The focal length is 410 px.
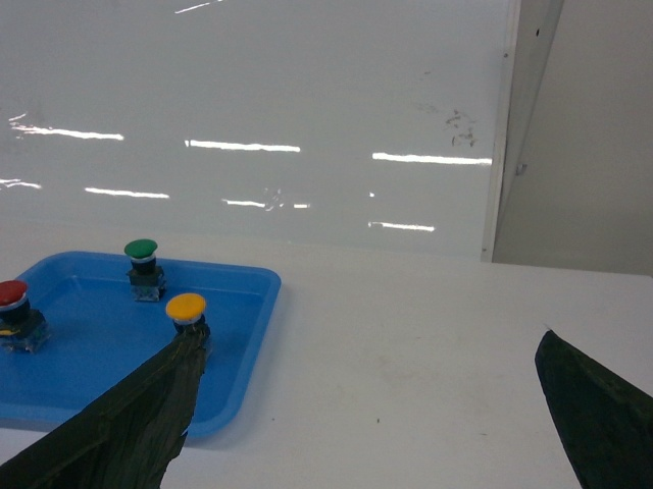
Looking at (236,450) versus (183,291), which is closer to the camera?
(236,450)

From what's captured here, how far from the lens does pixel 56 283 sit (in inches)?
21.42

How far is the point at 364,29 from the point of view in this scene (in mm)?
645

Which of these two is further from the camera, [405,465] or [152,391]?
[405,465]

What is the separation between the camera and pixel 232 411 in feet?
1.185

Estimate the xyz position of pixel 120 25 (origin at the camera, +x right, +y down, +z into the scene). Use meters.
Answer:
(-0.345, -0.376, 0.666)

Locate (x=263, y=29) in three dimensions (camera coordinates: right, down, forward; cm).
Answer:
(-10.9, -36.4, 65.2)

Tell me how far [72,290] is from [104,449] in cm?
56.2

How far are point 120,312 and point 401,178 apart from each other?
1.515 ft

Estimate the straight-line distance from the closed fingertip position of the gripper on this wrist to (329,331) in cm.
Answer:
41.1

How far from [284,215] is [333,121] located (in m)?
0.176

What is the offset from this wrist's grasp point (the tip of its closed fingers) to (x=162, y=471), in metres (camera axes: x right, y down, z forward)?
(-0.043, 0.021, -0.018)

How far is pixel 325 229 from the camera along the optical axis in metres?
0.699

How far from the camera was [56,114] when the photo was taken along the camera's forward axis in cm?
70.1

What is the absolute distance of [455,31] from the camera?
2.104ft

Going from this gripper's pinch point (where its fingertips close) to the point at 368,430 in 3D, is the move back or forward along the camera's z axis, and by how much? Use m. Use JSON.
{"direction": "forward", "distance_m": 0.290}

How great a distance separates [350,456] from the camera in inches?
14.43

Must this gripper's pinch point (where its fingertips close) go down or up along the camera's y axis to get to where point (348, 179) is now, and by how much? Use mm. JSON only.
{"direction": "up", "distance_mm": 149}

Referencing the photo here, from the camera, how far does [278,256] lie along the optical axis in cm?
65.0

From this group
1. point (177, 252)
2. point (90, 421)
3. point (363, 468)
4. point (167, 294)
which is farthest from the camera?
point (177, 252)

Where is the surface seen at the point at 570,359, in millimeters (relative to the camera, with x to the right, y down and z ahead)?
(52, 23, 88)

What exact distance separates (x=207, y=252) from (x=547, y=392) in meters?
0.605

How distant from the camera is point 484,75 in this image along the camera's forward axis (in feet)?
2.152

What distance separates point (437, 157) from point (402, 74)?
5.69 inches

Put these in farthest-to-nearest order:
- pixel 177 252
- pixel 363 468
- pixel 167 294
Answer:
1. pixel 177 252
2. pixel 167 294
3. pixel 363 468

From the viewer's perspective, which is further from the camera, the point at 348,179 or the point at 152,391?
the point at 348,179

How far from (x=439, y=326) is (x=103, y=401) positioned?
1.618 feet
